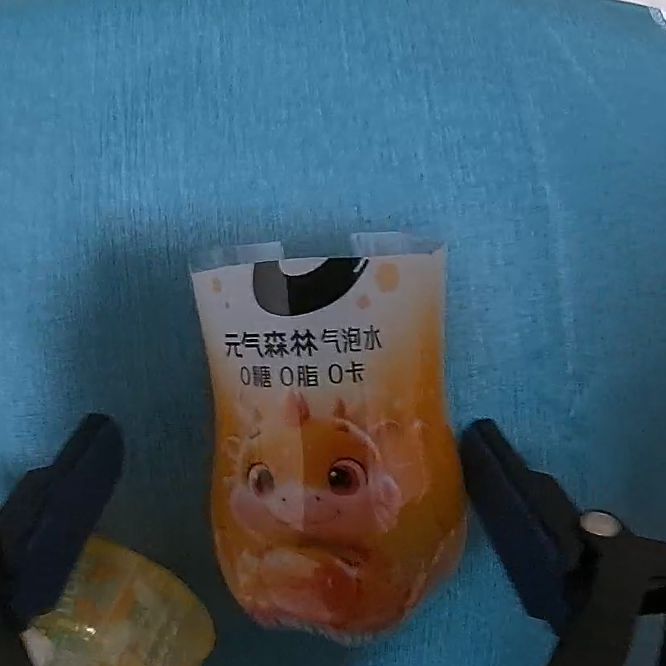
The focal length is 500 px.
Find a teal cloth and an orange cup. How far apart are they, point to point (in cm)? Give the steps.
Teal cloth: pixel (217, 136), depth ≈ 14.3 cm
Orange cup: pixel (332, 440), depth ≈ 8.6 cm
Difference across the image ≈ 8.0 cm
Depth difference = 14.3 − 8.6 = 5.7 cm
Straight-line distance = √(difference across the image² + depth difference²) = √(8.0² + 5.7²) = 9.8 cm
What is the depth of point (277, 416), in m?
0.088
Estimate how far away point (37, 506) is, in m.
0.073
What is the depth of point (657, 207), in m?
0.173
